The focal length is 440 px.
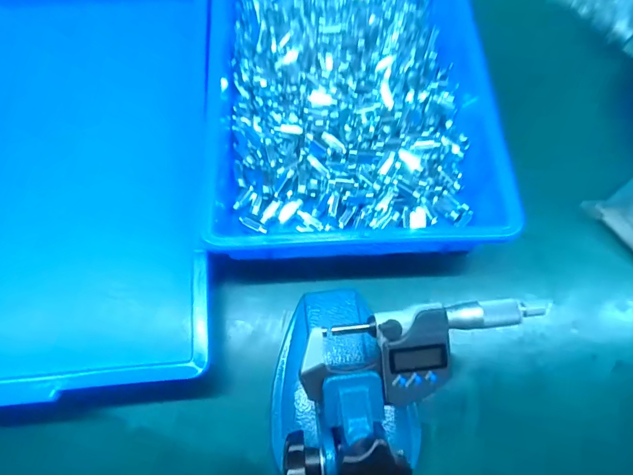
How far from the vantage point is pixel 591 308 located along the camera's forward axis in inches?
14.80

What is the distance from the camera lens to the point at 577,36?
51.4 cm

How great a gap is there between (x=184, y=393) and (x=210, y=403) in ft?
0.071

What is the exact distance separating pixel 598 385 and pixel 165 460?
344 mm

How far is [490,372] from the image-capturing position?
1.143 feet

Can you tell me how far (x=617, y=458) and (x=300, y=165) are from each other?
0.344 m

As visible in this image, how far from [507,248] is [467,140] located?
10.6 cm

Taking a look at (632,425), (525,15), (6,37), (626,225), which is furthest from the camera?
(525,15)

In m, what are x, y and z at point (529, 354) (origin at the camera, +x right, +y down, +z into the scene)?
(0.173, 0.095, 0.355)

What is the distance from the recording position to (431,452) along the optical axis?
330mm

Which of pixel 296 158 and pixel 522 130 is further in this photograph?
pixel 522 130

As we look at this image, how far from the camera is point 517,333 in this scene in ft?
1.185

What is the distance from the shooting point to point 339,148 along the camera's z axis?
392 mm

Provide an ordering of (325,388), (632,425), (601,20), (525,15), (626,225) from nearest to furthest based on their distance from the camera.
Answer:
(325,388)
(632,425)
(626,225)
(601,20)
(525,15)

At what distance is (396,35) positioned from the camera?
1.443 ft

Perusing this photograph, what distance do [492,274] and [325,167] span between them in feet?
0.591

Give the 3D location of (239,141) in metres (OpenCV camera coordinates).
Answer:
(-0.072, -0.090, 0.406)

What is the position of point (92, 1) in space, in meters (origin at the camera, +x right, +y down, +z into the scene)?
(-0.235, -0.247, 0.458)

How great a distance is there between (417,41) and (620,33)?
0.772 feet

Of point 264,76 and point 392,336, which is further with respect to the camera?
point 264,76

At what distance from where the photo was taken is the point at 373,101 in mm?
404

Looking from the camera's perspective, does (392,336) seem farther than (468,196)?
No

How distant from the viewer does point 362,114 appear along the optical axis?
0.400 metres
